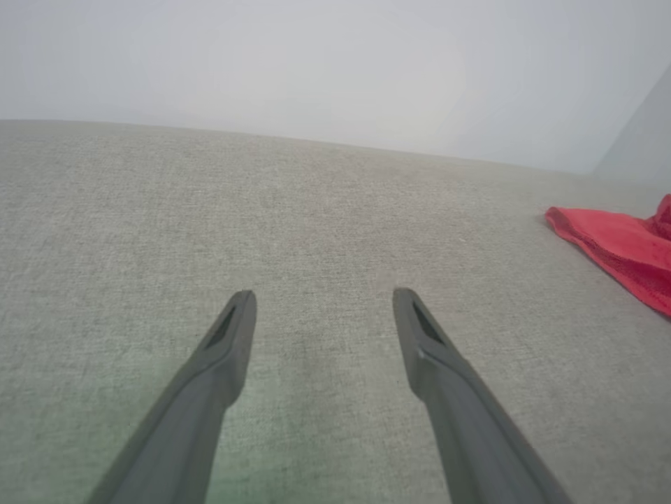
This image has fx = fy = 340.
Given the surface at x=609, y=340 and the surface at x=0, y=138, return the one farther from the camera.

surface at x=0, y=138

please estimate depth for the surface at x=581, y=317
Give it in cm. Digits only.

19

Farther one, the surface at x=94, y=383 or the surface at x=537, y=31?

surface at x=537, y=31

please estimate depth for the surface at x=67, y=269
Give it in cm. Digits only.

15

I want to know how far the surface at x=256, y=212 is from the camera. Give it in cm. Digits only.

20

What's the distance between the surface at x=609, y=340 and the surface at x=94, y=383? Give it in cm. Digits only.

24

